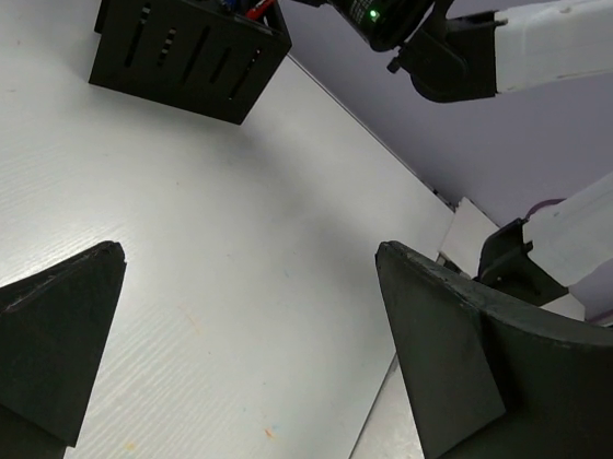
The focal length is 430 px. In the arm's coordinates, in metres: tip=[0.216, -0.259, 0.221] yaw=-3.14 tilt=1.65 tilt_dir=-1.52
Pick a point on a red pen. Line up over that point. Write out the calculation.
Red pen: at (256, 11)
Going straight down, the gripper lands at: (111, 421)
Error right in the picture ≈ 0.033 m
Error up in the picture ≈ 0.408 m
Picture right, in the arm's axes = (cos(yaw), sin(yaw)) = (cos(-3.14), sin(-3.14)) = (-1.000, -0.002)
Picture up, in the arm's axes = (-sin(yaw), cos(yaw)) = (0.002, -1.000)
Move = error right * picture right + error up * picture up = 0.033 * (-1.000, -0.002) + 0.408 * (0.002, -1.000) = (-0.032, -0.408) m
Target = tip + move = (0.216, -0.259) + (-0.032, -0.408) = (0.184, -0.667) m
Length of the move = sqrt((-0.032)^2 + (-0.408)^2) = 0.409 m
Lined up to begin with (within 0.02 m)? 0.409 >= 0.02, so no
